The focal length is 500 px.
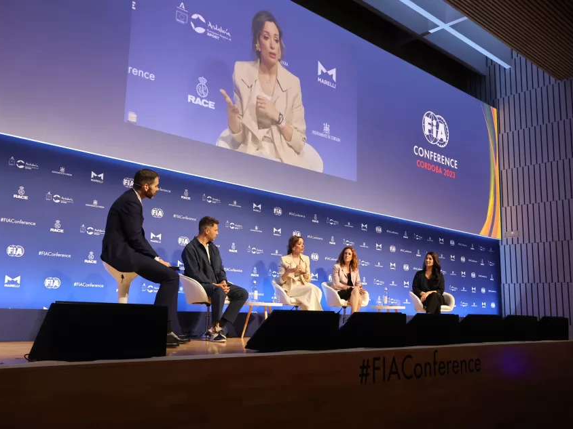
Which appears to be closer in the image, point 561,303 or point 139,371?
point 139,371

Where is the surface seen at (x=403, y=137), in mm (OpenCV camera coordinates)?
(1845, -1210, 7966)

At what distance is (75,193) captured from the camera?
4.76 meters

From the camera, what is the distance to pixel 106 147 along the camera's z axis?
15.4ft

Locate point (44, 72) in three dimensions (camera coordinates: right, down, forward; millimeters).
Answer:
(-2118, -1248, 4400)

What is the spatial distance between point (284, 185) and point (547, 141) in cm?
595

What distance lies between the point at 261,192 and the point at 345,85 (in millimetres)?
2065

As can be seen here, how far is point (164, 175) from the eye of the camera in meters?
5.39

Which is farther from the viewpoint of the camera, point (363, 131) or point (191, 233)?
point (363, 131)

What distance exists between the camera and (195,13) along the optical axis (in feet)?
18.0

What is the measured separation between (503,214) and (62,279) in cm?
828

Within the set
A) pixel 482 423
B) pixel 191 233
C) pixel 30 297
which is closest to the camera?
pixel 482 423

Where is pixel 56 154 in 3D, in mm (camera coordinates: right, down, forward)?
(-2129, -560, 4657)

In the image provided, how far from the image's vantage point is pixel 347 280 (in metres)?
6.33

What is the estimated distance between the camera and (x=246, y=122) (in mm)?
5856

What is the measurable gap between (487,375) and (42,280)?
12.3ft

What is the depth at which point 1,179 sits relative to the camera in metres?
4.34

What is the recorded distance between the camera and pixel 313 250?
6.91 metres

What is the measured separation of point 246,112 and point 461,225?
479 centimetres

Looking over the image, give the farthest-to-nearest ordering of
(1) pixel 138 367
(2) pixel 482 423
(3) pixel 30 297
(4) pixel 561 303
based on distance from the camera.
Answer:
(4) pixel 561 303 > (3) pixel 30 297 > (2) pixel 482 423 > (1) pixel 138 367

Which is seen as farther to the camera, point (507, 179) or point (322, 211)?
point (507, 179)

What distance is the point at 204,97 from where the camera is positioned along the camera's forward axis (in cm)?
549

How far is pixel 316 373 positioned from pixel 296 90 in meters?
5.09
